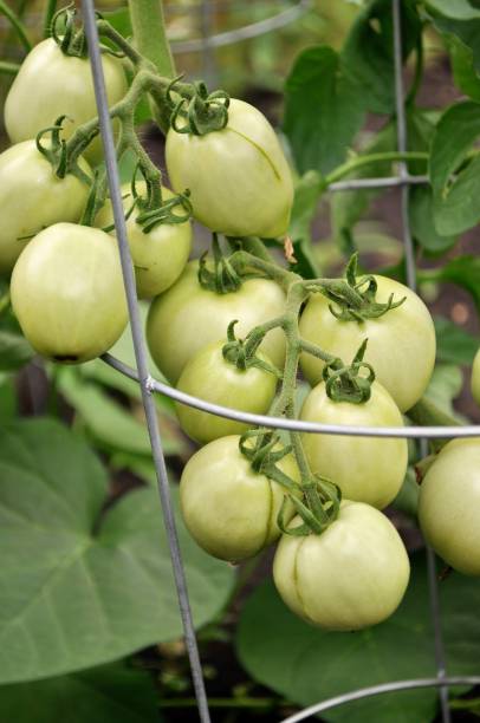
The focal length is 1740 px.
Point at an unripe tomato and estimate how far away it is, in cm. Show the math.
Location: (70, 293)
Edges: (66, 223), (73, 362)
Span in pixels = √((73 − 66)² + (362 − 223)²) = 139 px
Actual span ≈ 5.4 cm
Distance = focal length × actual span / span in pixels = 1740 × 5.4 / 139 = 67.6 cm
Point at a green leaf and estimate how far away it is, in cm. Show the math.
Location: (320, 110)
Edges: (320, 45), (322, 173)
Span in pixels = √((322 − 320)² + (173 − 45)²) = 128 px
Actual span ≈ 7.5 cm
Distance = focal length × actual span / span in pixels = 1740 × 7.5 / 128 = 102.0 cm
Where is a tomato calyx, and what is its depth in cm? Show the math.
Location: (354, 295)
Edges: (309, 282), (396, 307)
Span in pixels = √((396 − 309)² + (307 − 282)²) = 91 px
Actual span ≈ 3.7 cm
Distance = focal length × actual span / span in pixels = 1740 × 3.7 / 91 = 70.7 cm
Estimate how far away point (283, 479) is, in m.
0.672
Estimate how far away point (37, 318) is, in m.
0.680
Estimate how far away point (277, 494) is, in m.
0.677
